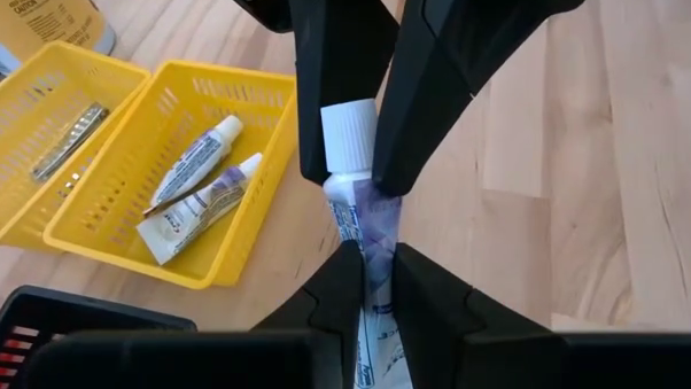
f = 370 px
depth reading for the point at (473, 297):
3in
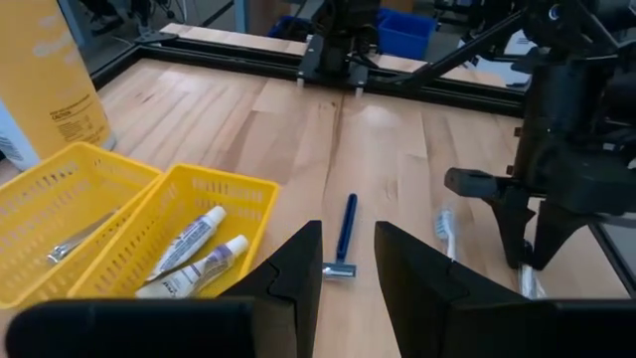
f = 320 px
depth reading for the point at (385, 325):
11in
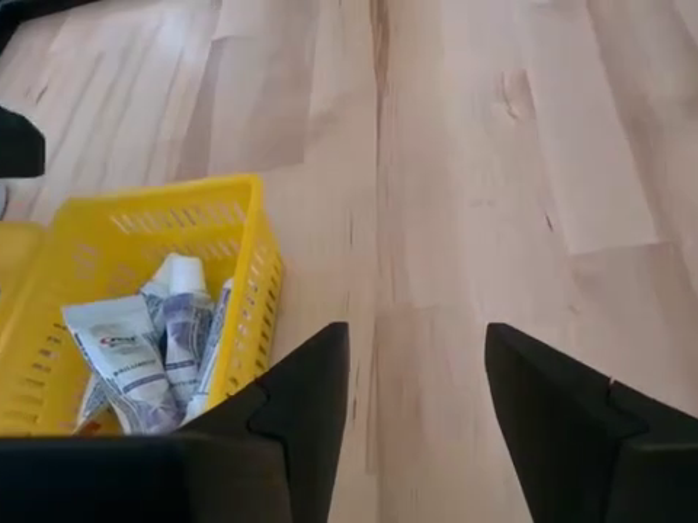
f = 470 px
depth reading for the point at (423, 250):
9in
